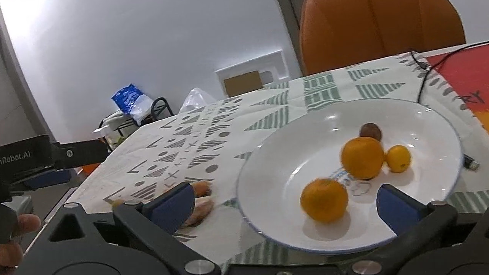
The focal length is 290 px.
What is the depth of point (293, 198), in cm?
26.5
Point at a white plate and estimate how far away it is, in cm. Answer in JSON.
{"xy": [276, 170], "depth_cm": 29.1}
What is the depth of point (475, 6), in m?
0.952
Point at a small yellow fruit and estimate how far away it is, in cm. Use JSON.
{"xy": [398, 158], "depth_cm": 23.6}
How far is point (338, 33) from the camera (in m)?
0.735
